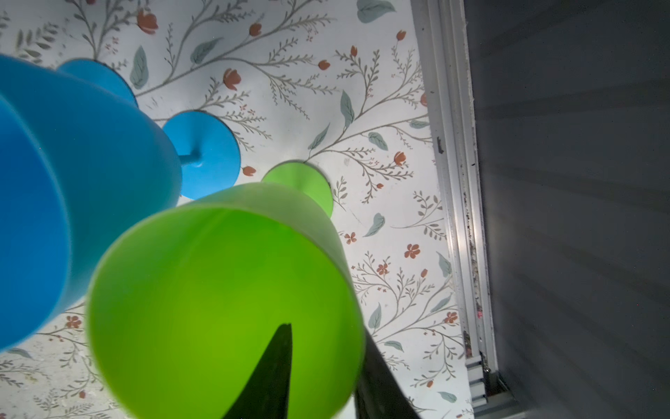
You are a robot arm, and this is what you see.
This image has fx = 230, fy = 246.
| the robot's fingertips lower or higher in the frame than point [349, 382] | higher |
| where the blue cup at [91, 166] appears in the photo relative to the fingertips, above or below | above |
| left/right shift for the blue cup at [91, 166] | left: 6 cm |
